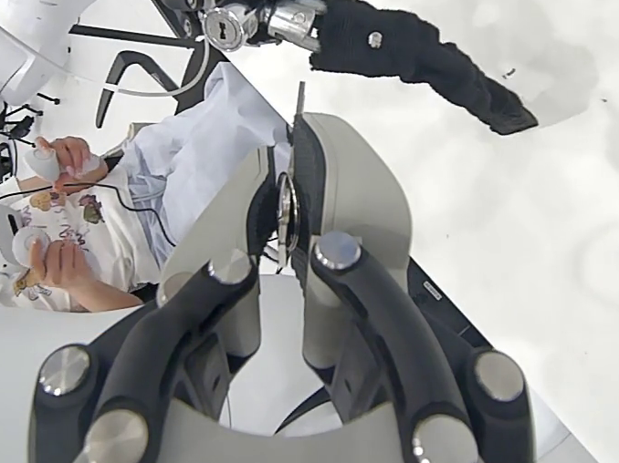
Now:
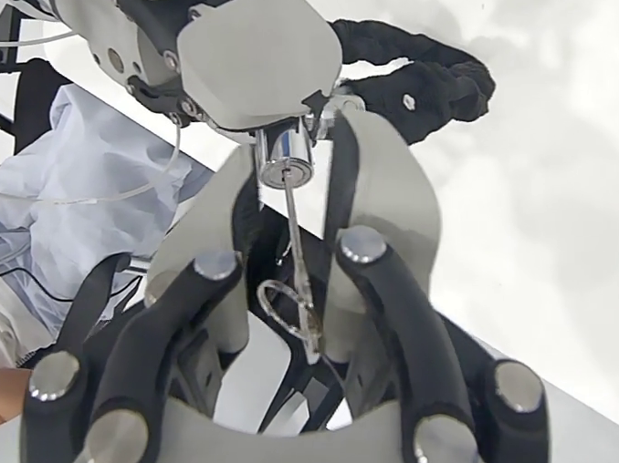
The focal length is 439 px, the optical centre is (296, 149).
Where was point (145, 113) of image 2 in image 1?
[278, 97]
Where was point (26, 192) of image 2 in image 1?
[171, 147]
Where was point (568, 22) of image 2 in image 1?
out of view
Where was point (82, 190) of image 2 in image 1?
[213, 153]
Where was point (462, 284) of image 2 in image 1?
[539, 343]
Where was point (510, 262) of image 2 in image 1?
[600, 335]
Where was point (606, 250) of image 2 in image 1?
out of view
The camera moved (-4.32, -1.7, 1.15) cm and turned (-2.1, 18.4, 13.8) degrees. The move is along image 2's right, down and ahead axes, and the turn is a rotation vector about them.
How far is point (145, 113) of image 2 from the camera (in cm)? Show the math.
Same point in image 1: (278, 97)
Lens distortion: small
Corrected for the turn = (278, 97) rotated by (2.1, -18.4, -13.8) degrees = (115, 100)
Disparity in x = 115 − 145 = -30 px
Pixels from centre = 115 − 296 = -181 px
Depth = (focal length × move right − pixels from centre × move ahead) ÷ disparity = (439 × (-4.32) − (-181) × 1.15) ÷ (-30) = (-1896.48 − (-208.15)) ÷ (-30) = -1688.33 ÷ (-30) = 56.3 cm
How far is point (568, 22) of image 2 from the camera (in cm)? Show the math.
Same point in image 1: out of view, so can't triangulate
Depth by eye ≈ 33.3 cm
